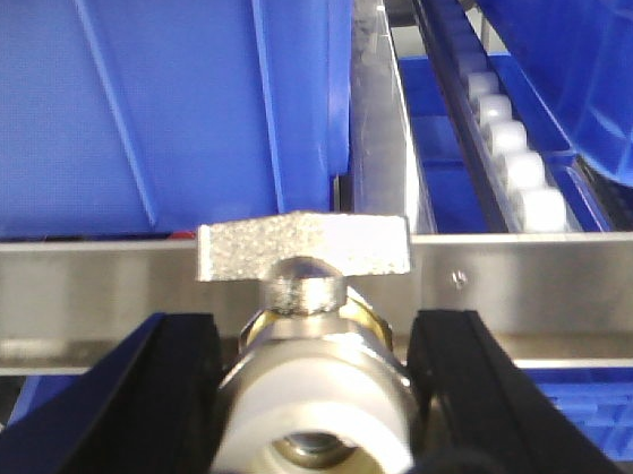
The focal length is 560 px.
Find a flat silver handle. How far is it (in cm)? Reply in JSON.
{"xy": [301, 249], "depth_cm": 12.3}
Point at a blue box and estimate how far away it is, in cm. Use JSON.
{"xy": [125, 88], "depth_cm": 24.5}
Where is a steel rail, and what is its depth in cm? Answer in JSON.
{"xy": [544, 293], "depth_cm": 26.5}
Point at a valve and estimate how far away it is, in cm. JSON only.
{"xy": [313, 398], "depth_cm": 8.9}
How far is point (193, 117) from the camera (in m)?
0.254
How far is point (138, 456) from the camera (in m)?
0.073
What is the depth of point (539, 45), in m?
0.374
